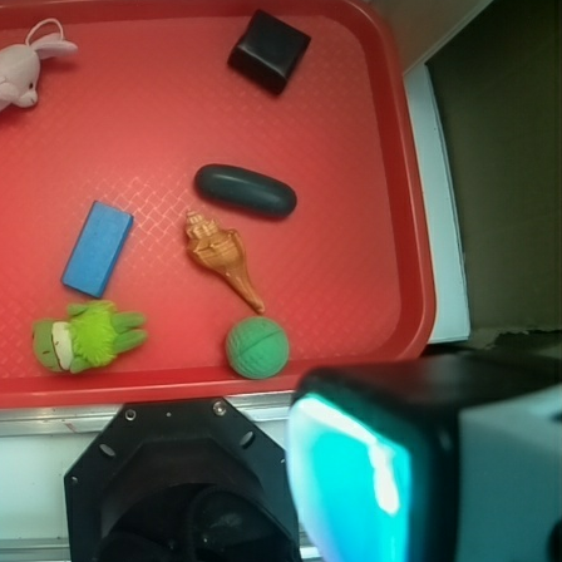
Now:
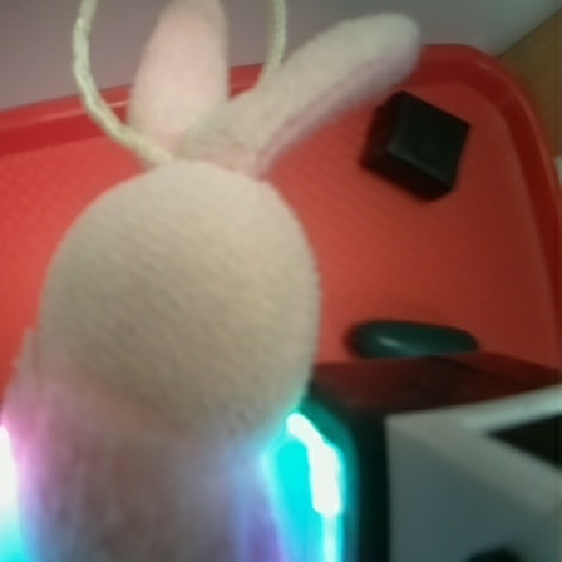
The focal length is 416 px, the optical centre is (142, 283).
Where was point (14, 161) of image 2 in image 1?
out of view
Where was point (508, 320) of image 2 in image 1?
[335, 193]
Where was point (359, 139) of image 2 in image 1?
[230, 47]
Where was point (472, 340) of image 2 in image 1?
[288, 191]
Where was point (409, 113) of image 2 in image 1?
[262, 25]
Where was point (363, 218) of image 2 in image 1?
[223, 102]
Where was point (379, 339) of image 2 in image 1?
[214, 175]
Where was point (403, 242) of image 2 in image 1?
[252, 123]
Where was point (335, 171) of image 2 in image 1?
[208, 67]
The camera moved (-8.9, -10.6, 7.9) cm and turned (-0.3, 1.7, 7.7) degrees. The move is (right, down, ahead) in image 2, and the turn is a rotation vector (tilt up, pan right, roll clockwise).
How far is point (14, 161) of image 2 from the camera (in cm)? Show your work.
Match in image 1: out of view, so can't triangulate
Depth ≈ 22.1 cm
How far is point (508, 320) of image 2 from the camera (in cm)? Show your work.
Match in image 1: (335, 193)
Lens distortion: too large to triangulate
Depth ≈ 22.1 cm
